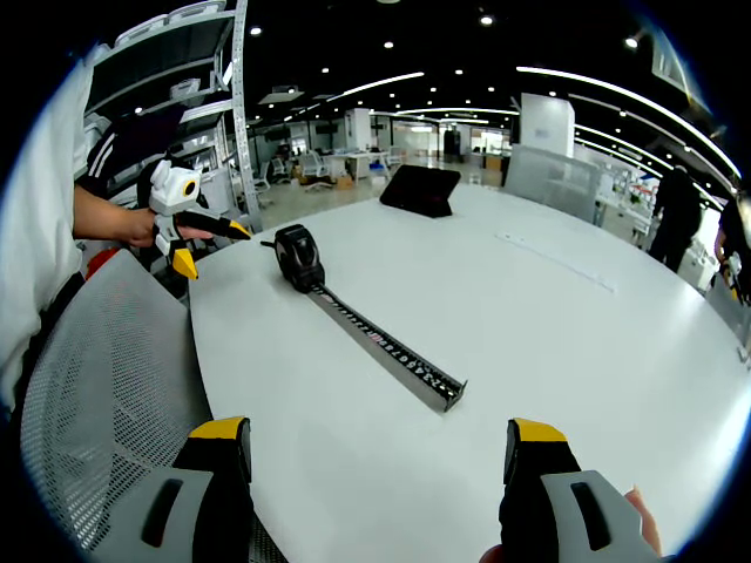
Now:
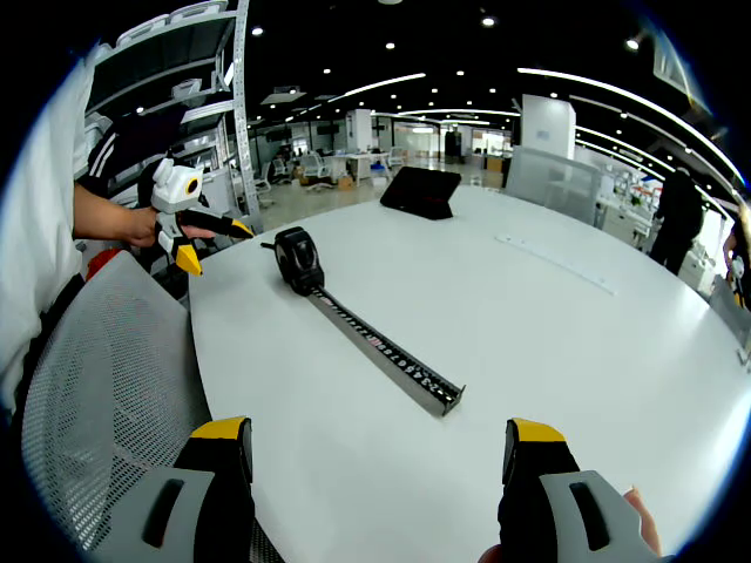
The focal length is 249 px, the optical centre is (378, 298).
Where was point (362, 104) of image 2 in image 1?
[360, 104]
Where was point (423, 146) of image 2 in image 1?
[421, 144]
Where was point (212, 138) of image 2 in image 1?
[211, 138]
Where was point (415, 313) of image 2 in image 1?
[416, 310]
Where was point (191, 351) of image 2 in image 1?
[192, 349]
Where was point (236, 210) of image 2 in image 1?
[235, 209]
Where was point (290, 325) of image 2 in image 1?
[290, 322]
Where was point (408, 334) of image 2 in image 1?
[409, 331]
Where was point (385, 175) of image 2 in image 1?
[384, 174]
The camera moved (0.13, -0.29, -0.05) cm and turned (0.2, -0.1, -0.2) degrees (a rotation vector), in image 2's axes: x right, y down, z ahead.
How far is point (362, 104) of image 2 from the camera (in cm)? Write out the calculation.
Match in image 1: (360, 104)
Lens distortion: too large to triangulate
Estimated depth ≈ 449.3 cm
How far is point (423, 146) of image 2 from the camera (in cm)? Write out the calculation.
Match in image 1: (421, 144)
Lens distortion: too large to triangulate
Estimated depth ≈ 505.2 cm
